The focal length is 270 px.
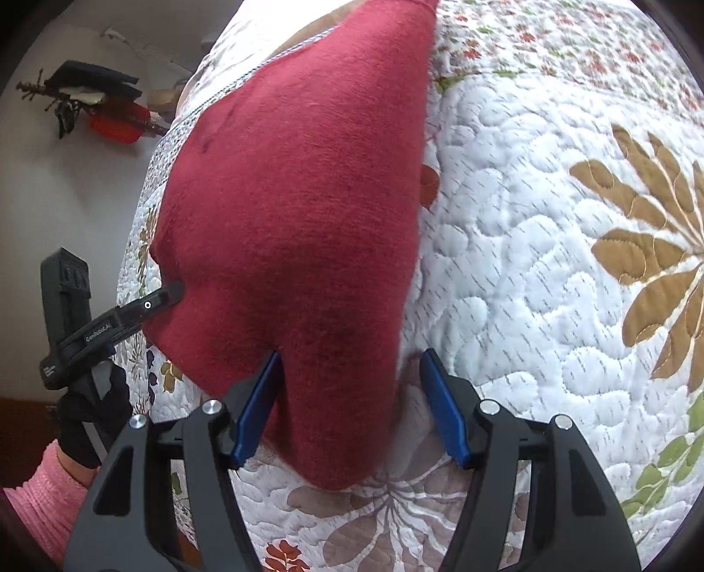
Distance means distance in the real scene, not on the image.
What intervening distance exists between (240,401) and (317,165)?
88mm

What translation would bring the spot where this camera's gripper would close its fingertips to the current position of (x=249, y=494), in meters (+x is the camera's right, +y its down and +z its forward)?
(-0.082, 0.125, 0.029)

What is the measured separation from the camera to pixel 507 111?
104 mm

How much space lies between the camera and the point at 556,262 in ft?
0.281

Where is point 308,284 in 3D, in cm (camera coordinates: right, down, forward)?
(-1.5, -0.3, 9.5)

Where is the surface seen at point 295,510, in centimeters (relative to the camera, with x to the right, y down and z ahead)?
(-3.8, 15.1, 13.9)

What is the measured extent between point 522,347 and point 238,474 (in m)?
0.213

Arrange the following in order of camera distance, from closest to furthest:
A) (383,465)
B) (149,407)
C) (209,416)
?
(209,416) → (383,465) → (149,407)

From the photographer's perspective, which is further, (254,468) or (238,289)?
(254,468)

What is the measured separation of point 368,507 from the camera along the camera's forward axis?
0.116m

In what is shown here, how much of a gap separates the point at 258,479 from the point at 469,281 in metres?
0.192

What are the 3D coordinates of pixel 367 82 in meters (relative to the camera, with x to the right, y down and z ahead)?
(0.007, -0.089, 0.088)

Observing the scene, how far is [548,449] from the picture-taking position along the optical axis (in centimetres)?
5.4

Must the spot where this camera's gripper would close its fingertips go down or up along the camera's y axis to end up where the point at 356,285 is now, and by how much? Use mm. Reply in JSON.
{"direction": "up", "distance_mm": 39}

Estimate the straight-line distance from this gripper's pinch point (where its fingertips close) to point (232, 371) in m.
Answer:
0.066

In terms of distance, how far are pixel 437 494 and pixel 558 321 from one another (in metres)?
0.096

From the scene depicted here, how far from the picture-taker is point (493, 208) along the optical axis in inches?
4.18

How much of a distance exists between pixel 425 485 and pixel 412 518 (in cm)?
2.4

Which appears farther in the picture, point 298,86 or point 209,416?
point 298,86

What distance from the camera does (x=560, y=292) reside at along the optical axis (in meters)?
0.084

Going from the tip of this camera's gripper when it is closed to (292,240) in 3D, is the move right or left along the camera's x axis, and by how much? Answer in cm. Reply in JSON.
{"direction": "left", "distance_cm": 2.2}

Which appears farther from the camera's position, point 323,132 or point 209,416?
point 323,132

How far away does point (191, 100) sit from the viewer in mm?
444

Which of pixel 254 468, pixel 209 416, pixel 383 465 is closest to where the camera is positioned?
pixel 209 416

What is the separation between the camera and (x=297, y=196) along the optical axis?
0.094 m

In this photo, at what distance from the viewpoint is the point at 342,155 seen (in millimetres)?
90

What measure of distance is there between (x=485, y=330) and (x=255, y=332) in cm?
10.1
